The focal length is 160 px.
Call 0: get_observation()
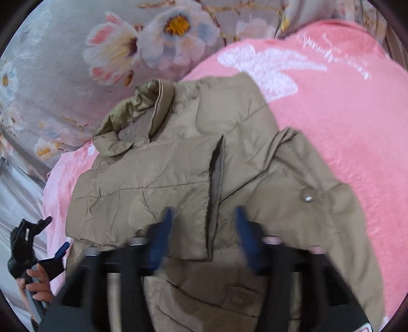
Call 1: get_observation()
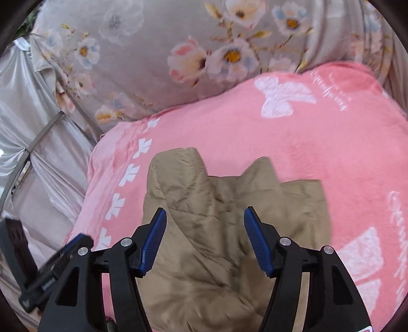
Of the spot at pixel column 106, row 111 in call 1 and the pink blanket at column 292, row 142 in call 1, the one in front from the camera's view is the pink blanket at column 292, row 142 in call 1.
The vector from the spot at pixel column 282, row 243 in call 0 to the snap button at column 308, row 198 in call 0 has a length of 5.4 cm.
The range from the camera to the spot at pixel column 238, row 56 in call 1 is 50.3 cm.
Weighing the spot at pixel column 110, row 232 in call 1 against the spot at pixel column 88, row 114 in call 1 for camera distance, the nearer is the spot at pixel column 110, row 232 in call 1.
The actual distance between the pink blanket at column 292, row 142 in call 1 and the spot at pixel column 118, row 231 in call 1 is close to 58.0 cm.
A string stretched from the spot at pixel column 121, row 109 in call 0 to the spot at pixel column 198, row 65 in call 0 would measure 26.7 cm.
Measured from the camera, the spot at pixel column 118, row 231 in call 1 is 43.5 cm away.
